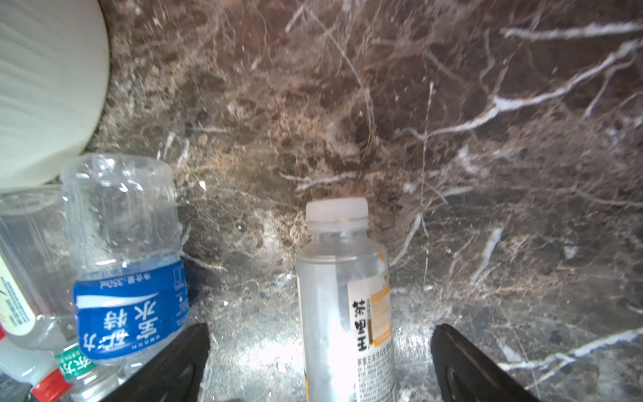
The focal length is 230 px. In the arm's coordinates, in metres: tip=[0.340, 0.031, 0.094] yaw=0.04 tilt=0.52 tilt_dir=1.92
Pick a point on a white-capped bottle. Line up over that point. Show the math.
White-capped bottle: at (342, 265)
Going straight down, the gripper lands at: (329, 305)
Offset right in the image ≈ 0.007 m
Offset up in the image ≈ 0.021 m
Image right, in the arm's axes = (cos(yaw), sin(yaw)) = (cos(0.04), sin(0.04)) = (0.999, 0.040)
Image up, in the arm's axes = (-sin(yaw), cos(yaw)) = (-0.040, 0.999)
Move = offset right × image right + offset up × image up = 0.007 × (0.999, 0.040) + 0.021 × (-0.040, 0.999) = (0.006, 0.021) m
New position = tip + move = (0.340, 0.031) + (0.006, 0.021) = (0.346, 0.052) m
Distance to move = √(0.006² + 0.021²) = 0.022 m
Lined up before the move (within 0.02 m)? 0.022 ≥ 0.02, so no
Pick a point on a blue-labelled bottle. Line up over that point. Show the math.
Blue-labelled bottle: at (124, 226)
Going straight down, the gripper lands at: (329, 305)
Offset right in the image ≈ -0.137 m
Offset up in the image ≈ 0.038 m
Image right, in the arm's axes = (cos(yaw), sin(yaw)) = (cos(0.04), sin(0.04)) = (0.999, 0.040)
Image up, in the arm's axes = (-sin(yaw), cos(yaw)) = (-0.040, 0.999)
Move = offset right × image right + offset up × image up = -0.137 × (0.999, 0.040) + 0.038 × (-0.040, 0.999) = (-0.138, 0.032) m
New position = tip + move = (0.340, 0.031) + (-0.138, 0.032) = (0.202, 0.063) m
Distance to move = √((-0.138)² + 0.032²) = 0.142 m
Lined up before the move (within 0.02 m)? 0.142 ≥ 0.02, so no
